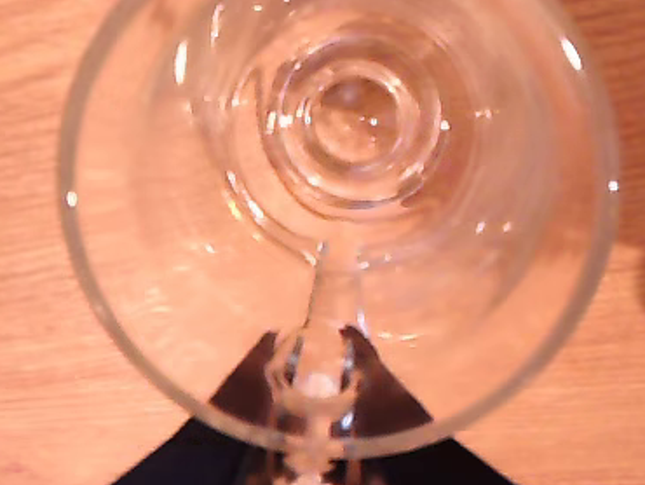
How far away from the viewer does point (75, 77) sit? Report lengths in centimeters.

Looks like 20.5 cm.

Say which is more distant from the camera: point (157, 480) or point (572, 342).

Point (572, 342) lies farther out.

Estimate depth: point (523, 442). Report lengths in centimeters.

Approximately 21.6 cm.

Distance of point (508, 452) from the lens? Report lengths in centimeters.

The depth is 21.8 cm.

